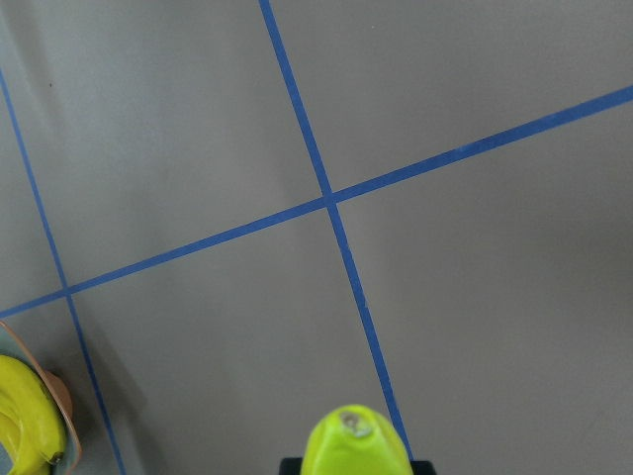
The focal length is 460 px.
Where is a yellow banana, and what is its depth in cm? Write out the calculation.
Location: (352, 440)
Edges: (309, 439), (400, 439)
Apparent size = 400 - 309 = 91 px
Actual size ≈ 2.5 cm
Distance = focal length · actual size / apparent size = 460 · 2.5 / 91 = 12.6 cm
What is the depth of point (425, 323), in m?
0.399
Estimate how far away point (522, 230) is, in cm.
35.7
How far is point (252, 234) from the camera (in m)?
0.464
